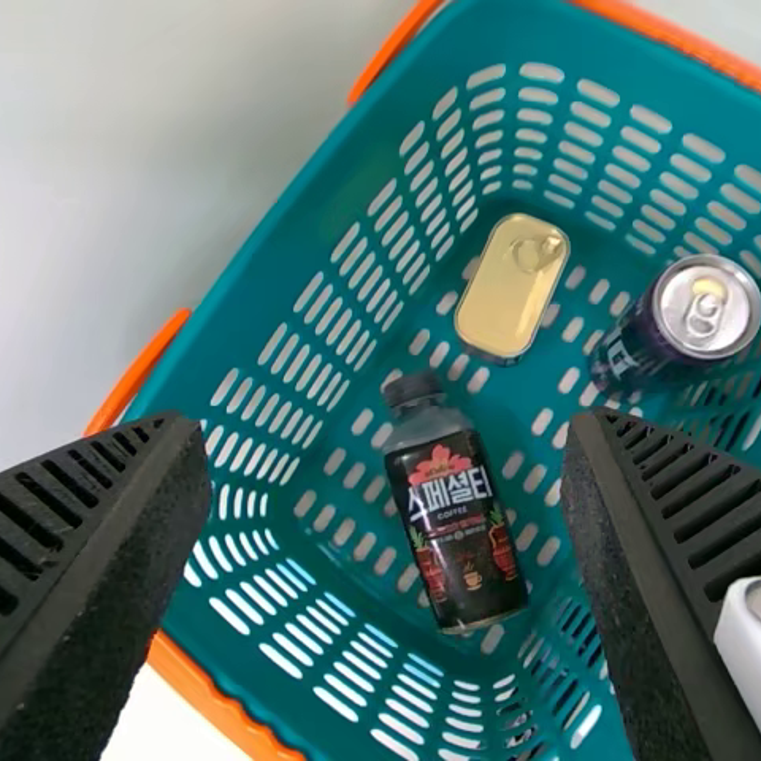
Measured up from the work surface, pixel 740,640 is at 0.308 metres.
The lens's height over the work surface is 0.377 metres.
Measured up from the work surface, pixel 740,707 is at 0.309 metres.
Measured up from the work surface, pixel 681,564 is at 0.293 metres.
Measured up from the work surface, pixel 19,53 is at 0.000 metres.
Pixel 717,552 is 0.290 metres above the work surface.
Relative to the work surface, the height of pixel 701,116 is 0.059 metres.
